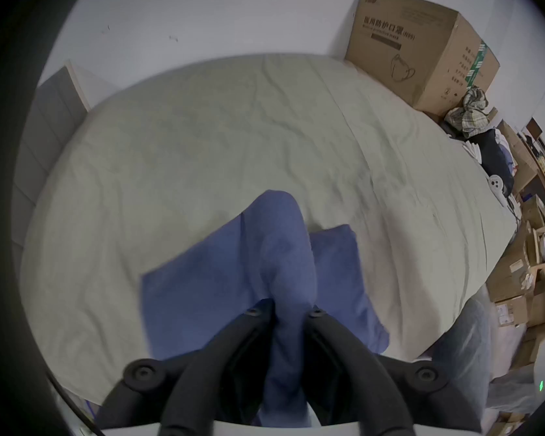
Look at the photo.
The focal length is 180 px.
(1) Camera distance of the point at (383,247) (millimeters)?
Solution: 229 millimetres, roughly.
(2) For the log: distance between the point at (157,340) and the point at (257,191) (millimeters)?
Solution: About 241 millimetres.
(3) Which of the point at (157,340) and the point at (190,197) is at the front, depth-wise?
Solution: The point at (157,340) sits closer.
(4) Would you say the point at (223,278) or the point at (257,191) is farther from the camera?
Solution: I think the point at (257,191).
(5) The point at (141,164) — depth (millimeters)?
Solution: It's 300 millimetres away.
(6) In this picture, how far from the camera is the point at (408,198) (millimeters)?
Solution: About 272 millimetres.
